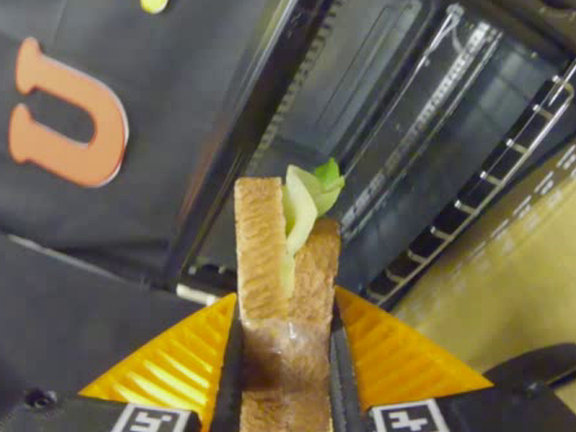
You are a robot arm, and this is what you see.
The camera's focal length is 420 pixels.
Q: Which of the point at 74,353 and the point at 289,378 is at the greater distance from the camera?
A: the point at 74,353
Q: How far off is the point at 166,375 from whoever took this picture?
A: 97 millimeters
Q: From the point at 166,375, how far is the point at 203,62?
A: 653 millimeters
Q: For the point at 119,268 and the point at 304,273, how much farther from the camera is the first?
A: 861 millimeters
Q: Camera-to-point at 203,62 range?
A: 647 millimeters
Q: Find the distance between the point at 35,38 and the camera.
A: 667 millimeters
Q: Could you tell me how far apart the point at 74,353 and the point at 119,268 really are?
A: 281 millimeters
